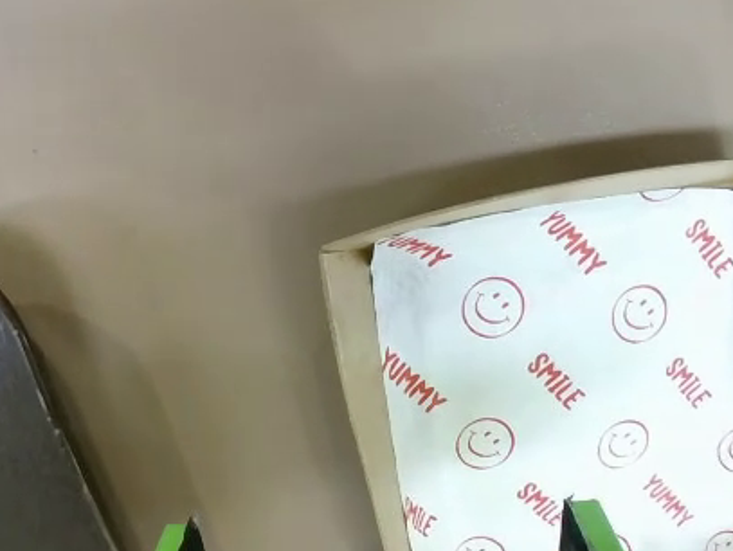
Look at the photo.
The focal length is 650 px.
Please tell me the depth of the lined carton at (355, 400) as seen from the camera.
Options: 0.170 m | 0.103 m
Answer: 0.170 m
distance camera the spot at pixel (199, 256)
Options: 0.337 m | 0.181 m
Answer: 0.181 m
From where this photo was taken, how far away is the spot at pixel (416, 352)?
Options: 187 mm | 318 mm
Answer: 187 mm
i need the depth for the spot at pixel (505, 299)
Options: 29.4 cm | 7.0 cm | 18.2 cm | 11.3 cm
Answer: 18.2 cm
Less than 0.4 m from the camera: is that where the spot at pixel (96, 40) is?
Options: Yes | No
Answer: Yes
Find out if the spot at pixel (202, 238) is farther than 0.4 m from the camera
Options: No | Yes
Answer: No
